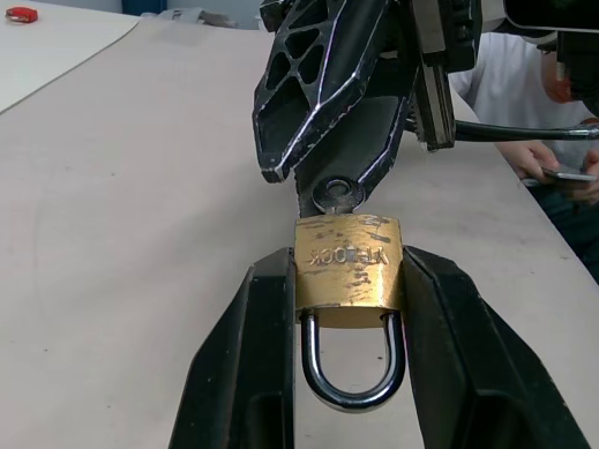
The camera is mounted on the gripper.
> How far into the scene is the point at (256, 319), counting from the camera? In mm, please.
Close to 72mm.
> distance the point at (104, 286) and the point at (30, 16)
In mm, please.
Just about 486mm.
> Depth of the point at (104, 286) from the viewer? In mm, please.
The depth is 199mm.
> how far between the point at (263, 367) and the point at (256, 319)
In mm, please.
My estimate is 10mm.
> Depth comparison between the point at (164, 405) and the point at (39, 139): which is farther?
The point at (39, 139) is further.
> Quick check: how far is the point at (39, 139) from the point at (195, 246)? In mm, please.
Close to 156mm.
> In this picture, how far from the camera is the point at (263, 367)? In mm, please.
Around 63mm.
